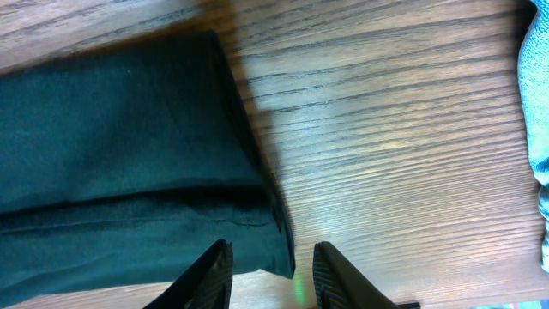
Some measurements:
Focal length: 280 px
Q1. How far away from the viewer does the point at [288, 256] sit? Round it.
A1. Roughly 22 cm.

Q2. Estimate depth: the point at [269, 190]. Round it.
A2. Roughly 16 cm.

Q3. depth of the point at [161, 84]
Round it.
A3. Roughly 11 cm.

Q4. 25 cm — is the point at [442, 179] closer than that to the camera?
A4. Yes.

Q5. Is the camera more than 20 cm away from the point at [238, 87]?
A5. No.

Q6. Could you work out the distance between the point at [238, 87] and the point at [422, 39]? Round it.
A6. Roughly 8 cm.

